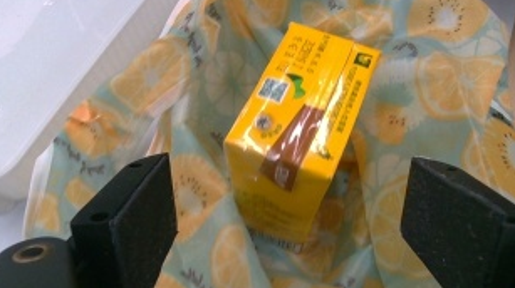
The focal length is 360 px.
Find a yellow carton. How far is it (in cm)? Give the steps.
Pixel: (287, 134)
Edge pixels: (243, 110), (342, 152)
Apparent span = √((342 - 243)² + (152 - 110)²) = 108 px
Real span ≈ 3.8 cm
Depth = focal length × real span / apparent span = 360 × 3.8 / 108 = 12.7 cm
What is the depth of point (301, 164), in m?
0.123
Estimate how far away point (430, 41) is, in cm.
20.2
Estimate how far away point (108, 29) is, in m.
0.285
